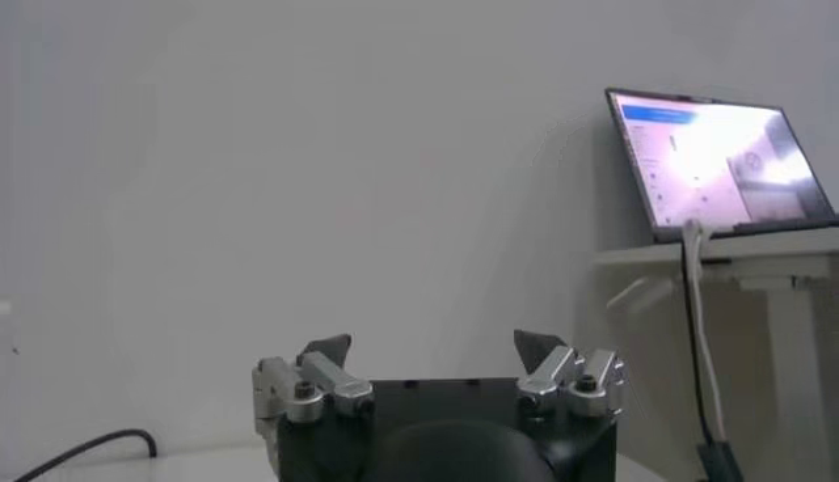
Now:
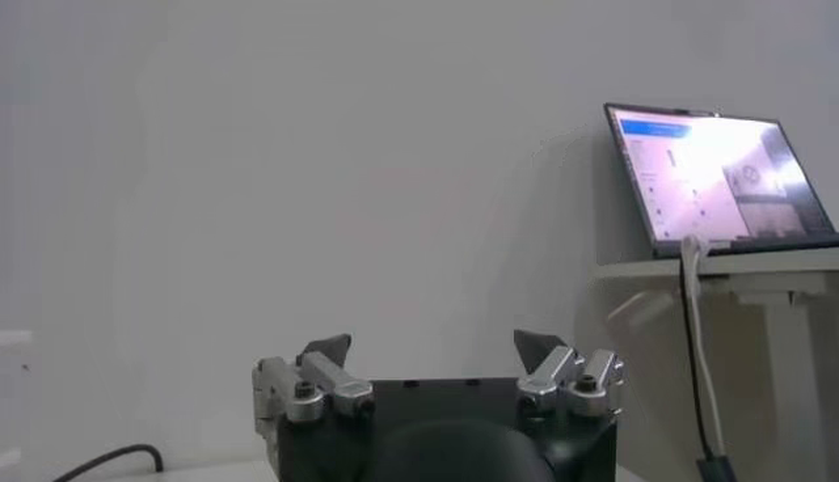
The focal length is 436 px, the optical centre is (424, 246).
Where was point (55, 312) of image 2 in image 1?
[46, 294]
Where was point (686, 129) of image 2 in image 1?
[688, 115]
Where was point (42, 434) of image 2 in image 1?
[33, 418]
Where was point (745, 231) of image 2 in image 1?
[746, 217]
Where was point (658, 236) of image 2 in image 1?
[659, 222]
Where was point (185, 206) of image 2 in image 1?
[178, 188]
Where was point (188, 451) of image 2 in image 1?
[181, 436]
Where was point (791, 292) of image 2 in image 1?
[793, 277]
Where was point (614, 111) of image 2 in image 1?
[615, 97]
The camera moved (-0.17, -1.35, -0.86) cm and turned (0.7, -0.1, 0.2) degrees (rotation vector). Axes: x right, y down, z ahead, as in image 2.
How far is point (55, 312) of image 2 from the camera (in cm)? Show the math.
Same point in image 1: (46, 294)
Lens distortion: small
With the camera's turn undone = (46, 294) rotated by (-0.7, 0.1, -0.2) degrees = (47, 301)
Shift in y = 301 - 312 = -11 px
Pixels from centre = 301 - 246 = 55 px
Depth = (focal length * move down - pixels from centre * move ahead) / shift = (436 * (-1.35) - 55 * (-0.86)) / (-11) = (-588.6 - (-47.3)) / (-11) = -541.3 / (-11) = 49.2 cm
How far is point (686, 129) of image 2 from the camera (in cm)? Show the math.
Same point in image 1: (688, 115)
Lens distortion: small
With the camera's turn undone = (688, 115) rotated by (-0.7, 0.1, -0.2) degrees = (688, 120)
Shift in y = 120 - 129 = -9 px, too small to triangulate
Estimated depth: about 72.0 cm
